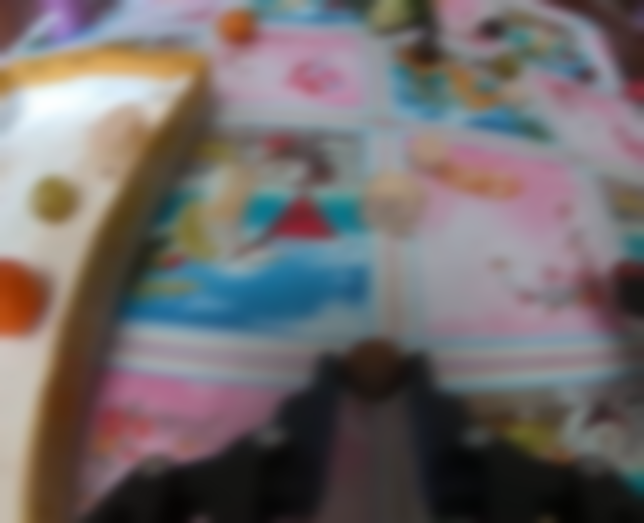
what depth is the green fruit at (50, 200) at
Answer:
Approximately 16.0 cm.
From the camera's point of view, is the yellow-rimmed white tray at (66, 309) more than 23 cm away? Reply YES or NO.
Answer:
NO.
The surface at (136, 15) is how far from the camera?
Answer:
Approximately 33.6 cm.
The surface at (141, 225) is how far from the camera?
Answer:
Approximately 15.6 cm.
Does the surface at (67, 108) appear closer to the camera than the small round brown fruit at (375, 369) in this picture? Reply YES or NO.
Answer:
NO.
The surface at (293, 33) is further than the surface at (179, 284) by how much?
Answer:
Approximately 13.7 cm.
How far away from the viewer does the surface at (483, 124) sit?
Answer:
Approximately 23.6 cm.
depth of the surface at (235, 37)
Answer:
Approximately 27.3 cm.
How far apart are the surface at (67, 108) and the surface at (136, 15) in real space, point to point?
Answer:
Approximately 20.7 cm.
